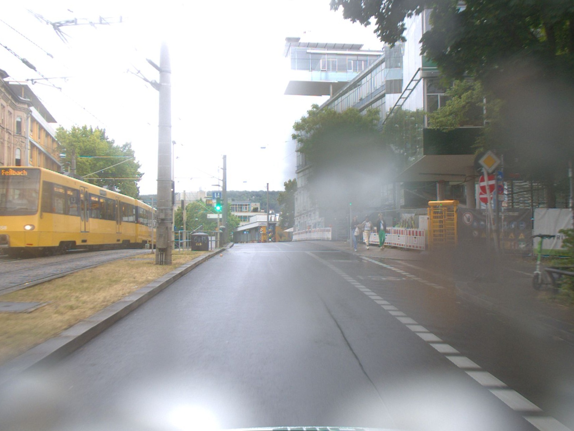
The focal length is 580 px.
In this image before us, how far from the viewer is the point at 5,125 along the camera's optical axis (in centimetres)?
6380

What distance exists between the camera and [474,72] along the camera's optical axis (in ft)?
37.3

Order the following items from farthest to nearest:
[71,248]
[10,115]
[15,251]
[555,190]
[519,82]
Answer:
[10,115] → [71,248] → [555,190] → [15,251] → [519,82]

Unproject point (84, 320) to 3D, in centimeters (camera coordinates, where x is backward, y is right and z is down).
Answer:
(-780, -273, 135)

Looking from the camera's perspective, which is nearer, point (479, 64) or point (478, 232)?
point (479, 64)

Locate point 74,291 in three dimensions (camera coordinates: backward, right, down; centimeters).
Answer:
(-1074, -394, 134)

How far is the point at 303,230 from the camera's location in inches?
2513

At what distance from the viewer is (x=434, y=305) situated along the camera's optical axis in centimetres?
1099

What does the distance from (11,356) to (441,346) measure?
491cm

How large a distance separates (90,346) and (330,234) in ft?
139

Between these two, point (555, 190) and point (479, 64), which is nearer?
point (479, 64)

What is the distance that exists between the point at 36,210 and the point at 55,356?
18252mm

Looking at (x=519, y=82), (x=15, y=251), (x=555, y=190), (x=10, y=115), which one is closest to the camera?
(x=519, y=82)

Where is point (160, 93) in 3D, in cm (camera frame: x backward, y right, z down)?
(-1762, -384, -355)

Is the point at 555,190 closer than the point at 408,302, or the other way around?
the point at 408,302

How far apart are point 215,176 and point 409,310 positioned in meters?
36.2

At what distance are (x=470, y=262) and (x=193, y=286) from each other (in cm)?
1273

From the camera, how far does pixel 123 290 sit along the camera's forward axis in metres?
11.2

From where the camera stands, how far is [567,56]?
9340 millimetres

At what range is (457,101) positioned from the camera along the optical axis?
25.2m

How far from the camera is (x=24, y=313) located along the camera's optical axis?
8182 millimetres

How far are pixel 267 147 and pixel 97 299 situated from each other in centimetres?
5375

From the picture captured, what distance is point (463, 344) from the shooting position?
24.3 feet
